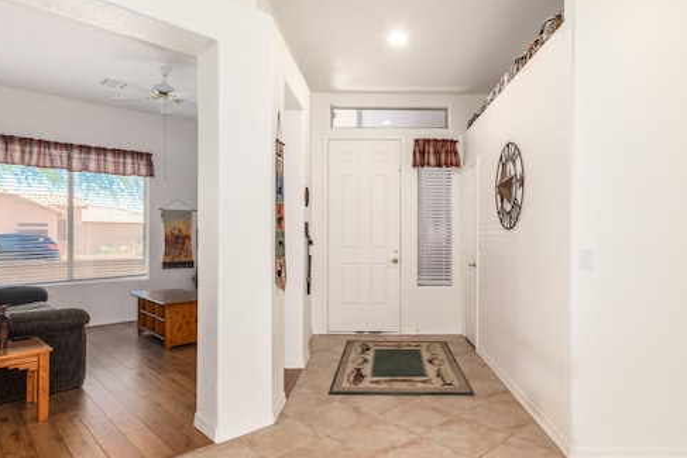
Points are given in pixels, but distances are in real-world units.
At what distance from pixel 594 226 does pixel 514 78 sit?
60.1 inches

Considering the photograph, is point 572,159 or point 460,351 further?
point 460,351

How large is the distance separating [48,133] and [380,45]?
4.39 m

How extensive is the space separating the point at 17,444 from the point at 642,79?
4.14 m

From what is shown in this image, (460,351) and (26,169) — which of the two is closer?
(460,351)

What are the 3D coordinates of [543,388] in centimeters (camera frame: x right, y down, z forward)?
(131, 103, 276)

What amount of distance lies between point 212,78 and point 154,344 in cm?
341

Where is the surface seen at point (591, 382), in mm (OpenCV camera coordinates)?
(1370, 846, 2315)

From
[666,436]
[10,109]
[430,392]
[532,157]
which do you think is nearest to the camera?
[666,436]

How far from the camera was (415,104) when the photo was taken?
521 centimetres

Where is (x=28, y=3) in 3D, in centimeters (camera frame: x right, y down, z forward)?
(-154, -111, 223)

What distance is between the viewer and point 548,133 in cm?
262

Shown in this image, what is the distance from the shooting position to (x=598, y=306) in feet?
7.56

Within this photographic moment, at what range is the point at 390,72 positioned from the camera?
451cm

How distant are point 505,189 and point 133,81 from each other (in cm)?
424

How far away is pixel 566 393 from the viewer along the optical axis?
240cm

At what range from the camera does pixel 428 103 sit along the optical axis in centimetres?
521

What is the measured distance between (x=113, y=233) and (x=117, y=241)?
0.43 ft

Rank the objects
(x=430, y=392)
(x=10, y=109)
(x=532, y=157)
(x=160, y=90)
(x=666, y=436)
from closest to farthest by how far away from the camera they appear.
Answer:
(x=666, y=436)
(x=532, y=157)
(x=430, y=392)
(x=160, y=90)
(x=10, y=109)

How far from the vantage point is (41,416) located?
9.99 ft

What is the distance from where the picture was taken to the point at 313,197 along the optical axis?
5157 mm

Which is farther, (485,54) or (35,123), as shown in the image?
(35,123)

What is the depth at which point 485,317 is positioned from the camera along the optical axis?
4146 mm
